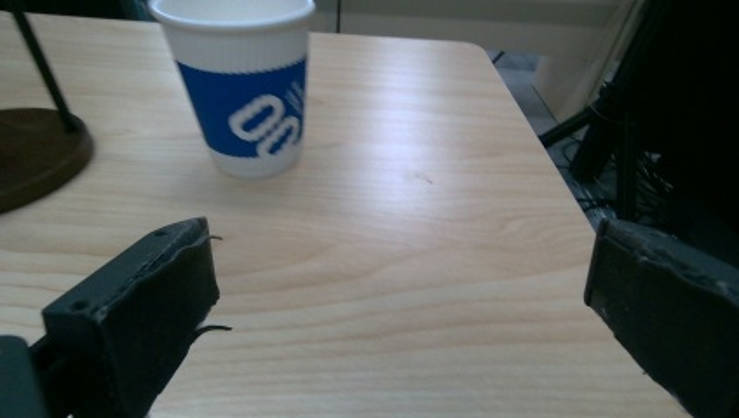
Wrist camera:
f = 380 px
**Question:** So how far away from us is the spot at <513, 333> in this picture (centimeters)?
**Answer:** 16.1 cm

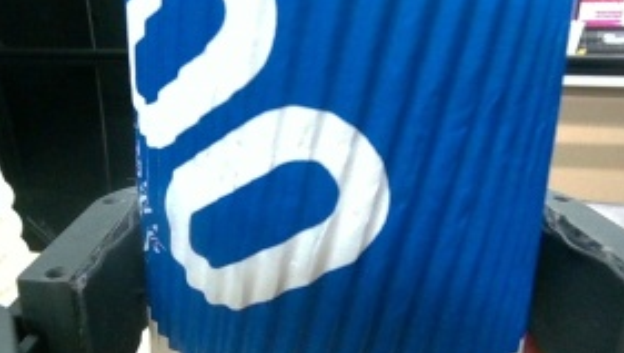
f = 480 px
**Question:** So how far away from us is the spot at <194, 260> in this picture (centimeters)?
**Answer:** 6.0 cm

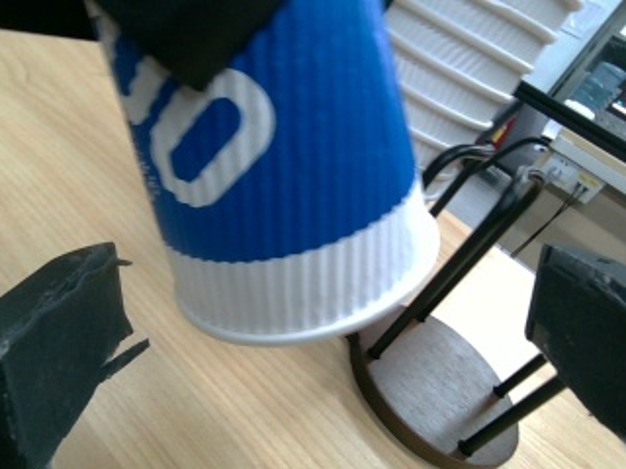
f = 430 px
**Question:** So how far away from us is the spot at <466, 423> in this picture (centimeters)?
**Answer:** 23.4 cm

